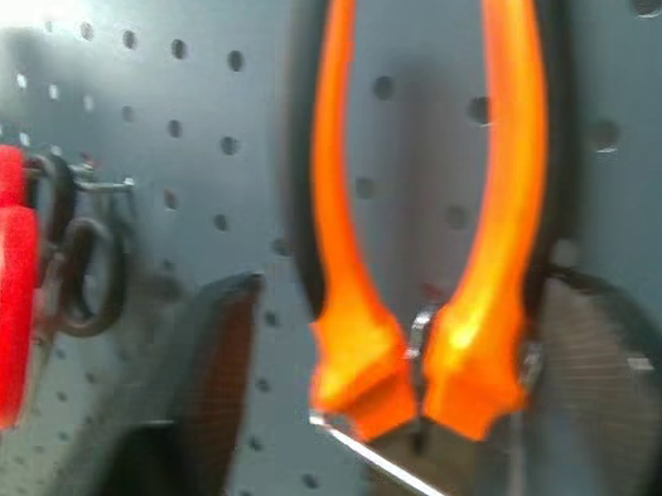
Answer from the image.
<question>How much is the distance from the point at (488, 266) to the point at (131, 170)? [millimeters]</question>
<answer>145 mm.</answer>
<question>What depth does the camera see the point at (209, 189) at? [millimeters]</question>
<answer>170 mm.</answer>
<question>Is distance camera to the point at (230, 433) smaller than 50 mm? Reply YES or NO.</question>
<answer>NO.</answer>
<question>Distance between the point at (581, 126) and the point at (440, 76) please
[millimeters]</question>
<answer>35 mm.</answer>
